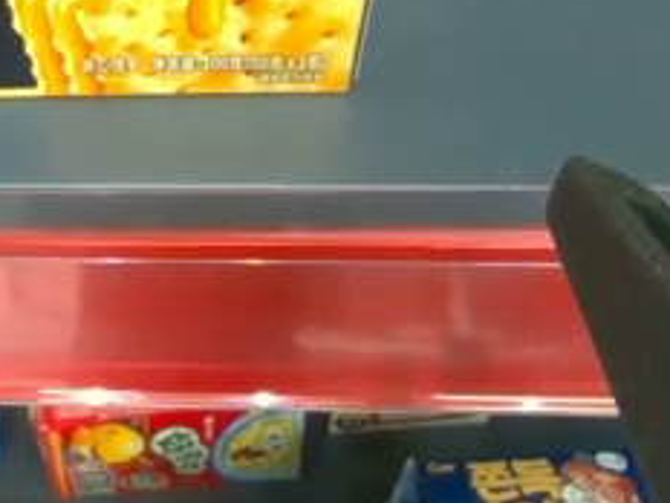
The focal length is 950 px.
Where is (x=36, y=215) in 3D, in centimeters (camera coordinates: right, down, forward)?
(-6.3, -0.8, 19.3)

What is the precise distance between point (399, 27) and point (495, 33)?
2.2 centimetres

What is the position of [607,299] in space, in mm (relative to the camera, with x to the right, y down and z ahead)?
(31, 6, 122)

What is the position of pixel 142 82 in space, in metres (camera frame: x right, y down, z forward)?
(-0.043, -0.038, 0.206)

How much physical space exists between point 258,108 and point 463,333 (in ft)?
0.220

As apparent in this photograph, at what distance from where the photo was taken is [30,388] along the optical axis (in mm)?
214

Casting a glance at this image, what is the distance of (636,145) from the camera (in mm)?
223

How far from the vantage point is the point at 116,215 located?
19.6 centimetres

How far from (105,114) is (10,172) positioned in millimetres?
26

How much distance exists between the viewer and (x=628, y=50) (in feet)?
0.791

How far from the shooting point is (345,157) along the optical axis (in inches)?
8.13

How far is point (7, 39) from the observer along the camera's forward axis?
0.191 m

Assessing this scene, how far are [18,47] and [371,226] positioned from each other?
3.35 inches

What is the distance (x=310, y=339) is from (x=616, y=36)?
0.342 feet

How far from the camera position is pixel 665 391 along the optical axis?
110 millimetres

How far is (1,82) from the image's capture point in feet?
0.659

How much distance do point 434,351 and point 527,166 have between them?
4.5 cm

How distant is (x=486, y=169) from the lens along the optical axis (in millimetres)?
212
